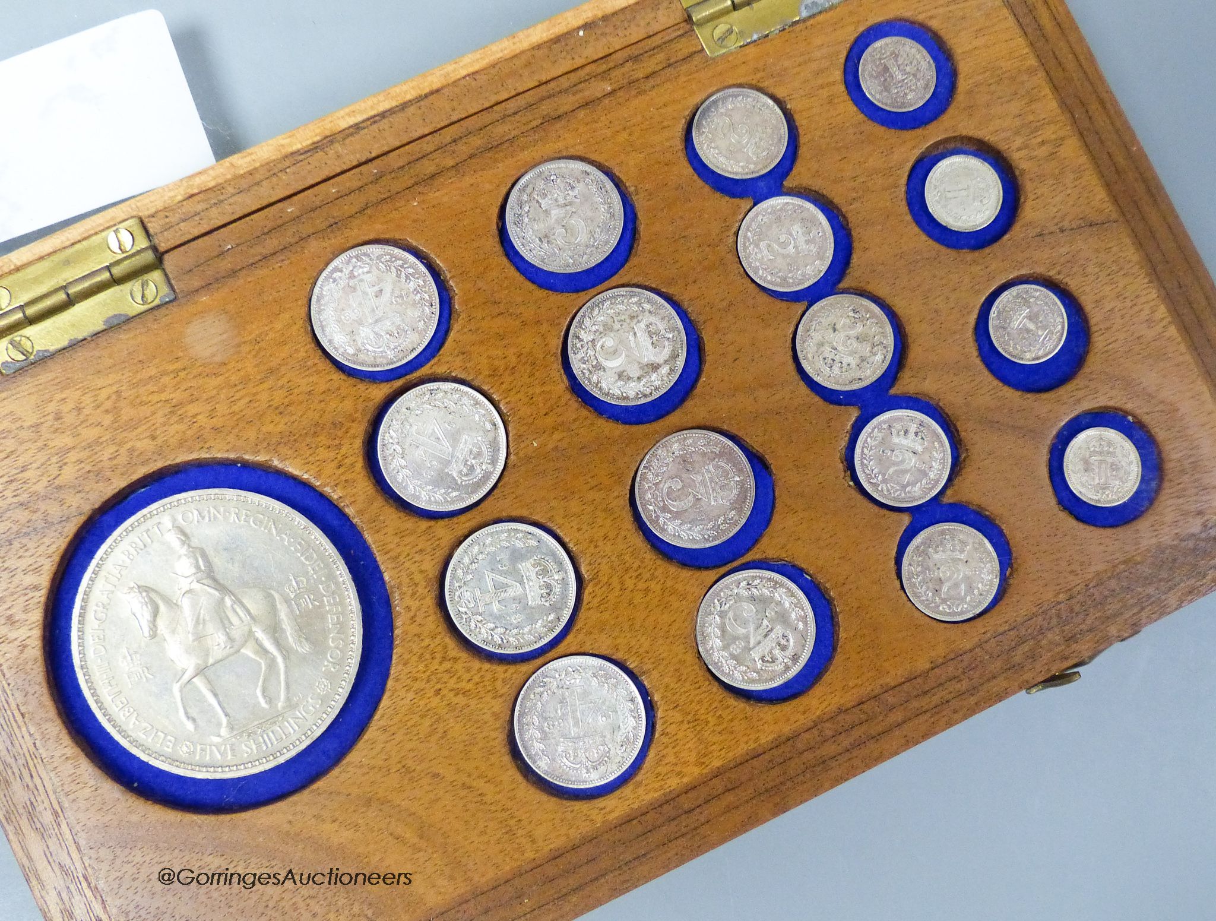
- How much jaw opening does the toned silver coin near (215, 633) require?
- roughly 4 cm
- I'm curious how wide the blue velvet coin recess near (308, 755) is.
- roughly 5 cm
- the coin with numeral 4 near (510, 588) how wide
- roughly 2 cm
- How far is the blue velvet coin recess near (308, 755) from where the picture was taken?
- roughly 17 cm
